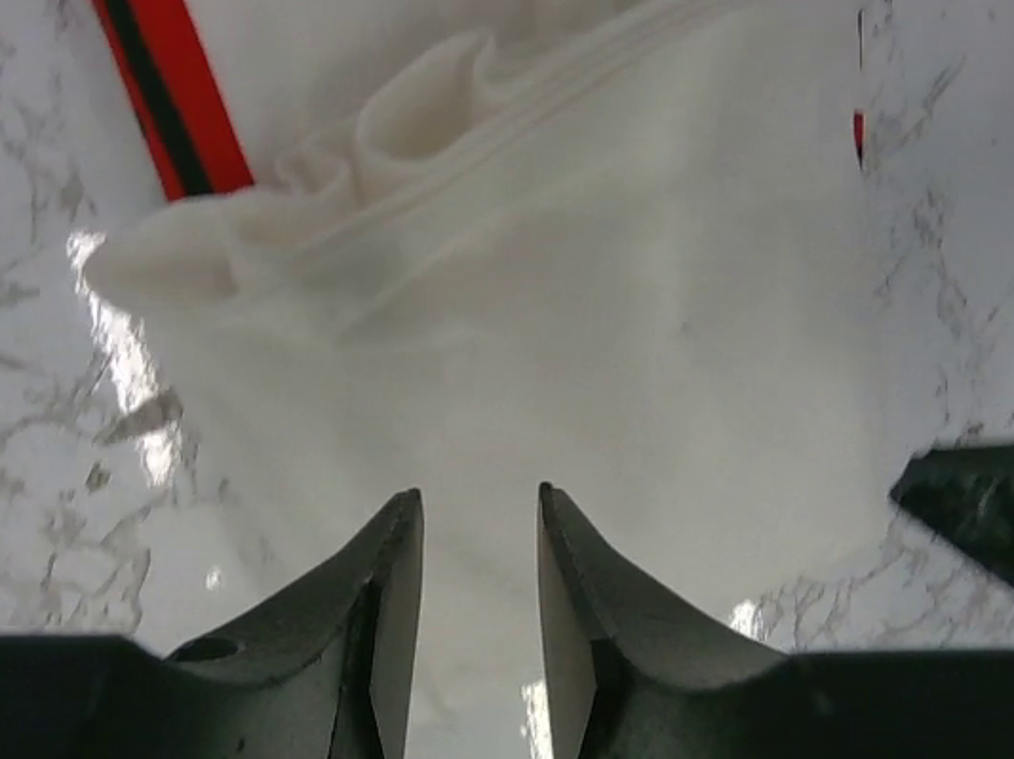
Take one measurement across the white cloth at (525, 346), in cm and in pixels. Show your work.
Real span ≈ 20.3 cm
Endpoints: (219, 456), (861, 227)
Span in the image = √((861 - 219)² + (456 - 227)²) = 682 px
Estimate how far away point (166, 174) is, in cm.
16.8
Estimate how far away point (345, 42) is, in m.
0.181
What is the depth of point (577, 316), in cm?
19.6
